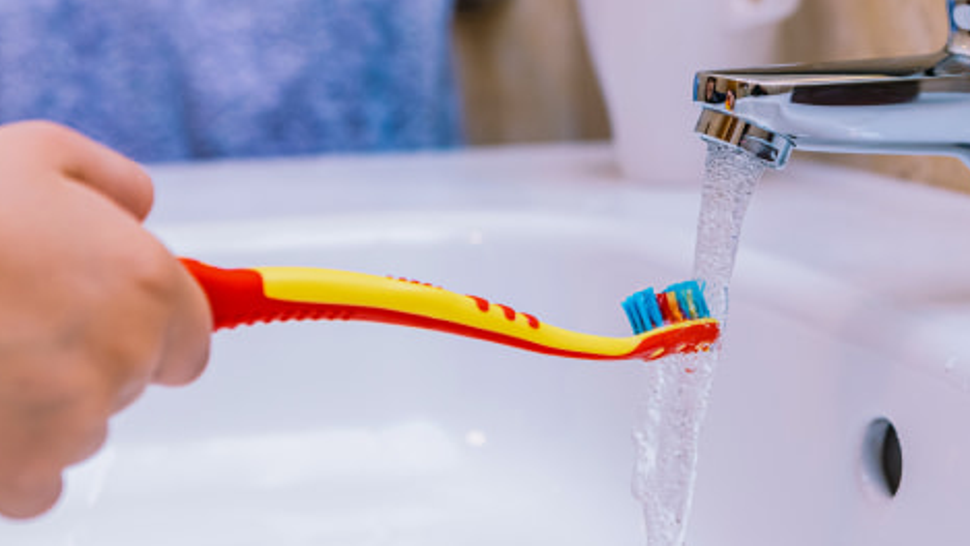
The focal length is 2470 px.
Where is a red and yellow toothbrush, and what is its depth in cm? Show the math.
Position in the image: (451, 313)
Endpoints: (203, 288), (716, 334)
Size in the image = sqrt((716 - 203)^2 + (334 - 288)^2) = 515 px
Actual size: about 10.5 cm
Distance = focal length * actual size / size in the image = 2470 * 10.5 / 515 = 50.4 cm
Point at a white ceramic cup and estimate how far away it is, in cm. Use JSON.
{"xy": [677, 19], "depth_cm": 82.6}
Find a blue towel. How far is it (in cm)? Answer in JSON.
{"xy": [220, 46], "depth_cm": 100.7}
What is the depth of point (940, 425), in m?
0.585
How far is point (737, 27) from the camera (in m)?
0.825
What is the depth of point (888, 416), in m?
0.604
